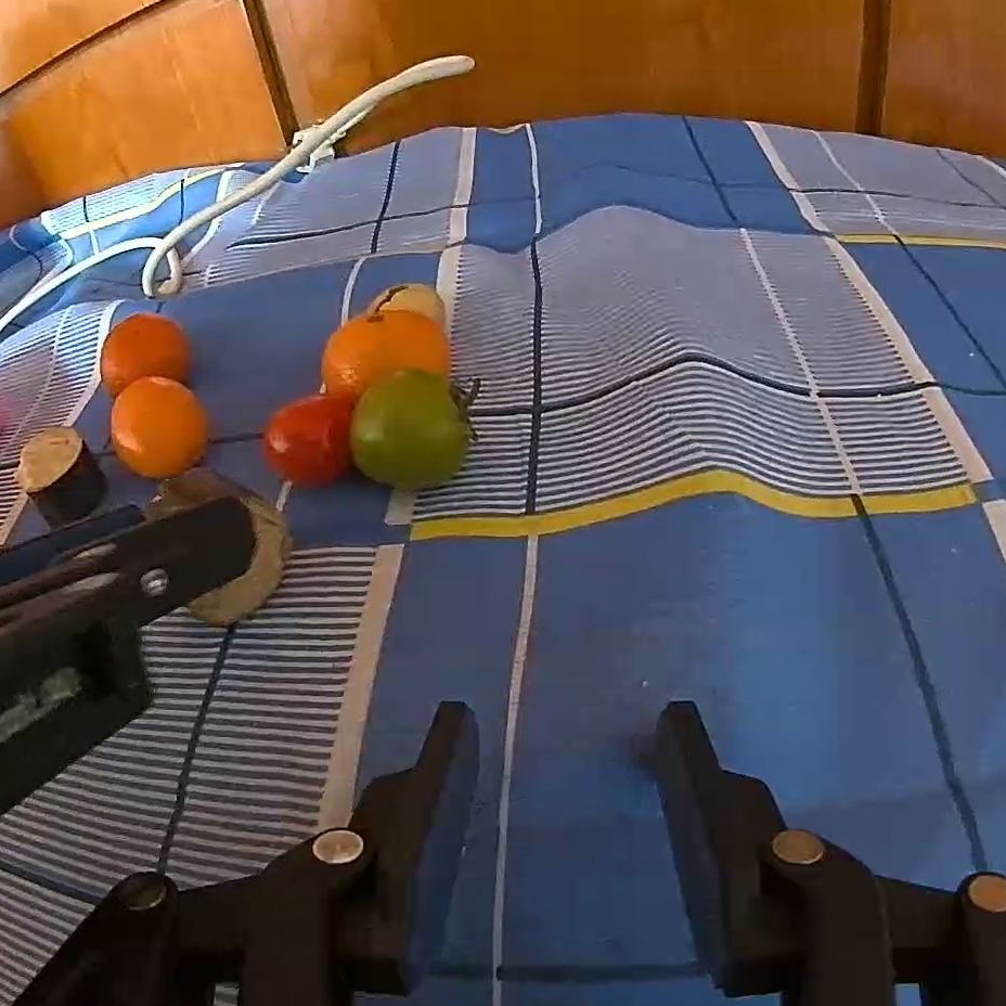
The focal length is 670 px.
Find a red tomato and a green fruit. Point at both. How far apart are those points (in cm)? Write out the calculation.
Red tomato: at (306, 443), depth ≈ 18.1 cm
Green fruit: at (408, 424), depth ≈ 17.2 cm
Offset in the image plane ≈ 3.3 cm
Depth offset = 18.1 - 17.2 = 0.9 cm
Straight-line distance = sqrt(offset in the image plane^2 + depth offset^2) = sqrt(3.3^2 + 0.9^2) = 3.4 cm
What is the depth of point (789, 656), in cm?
14.1
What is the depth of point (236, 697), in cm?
14.7
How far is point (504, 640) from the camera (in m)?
0.15
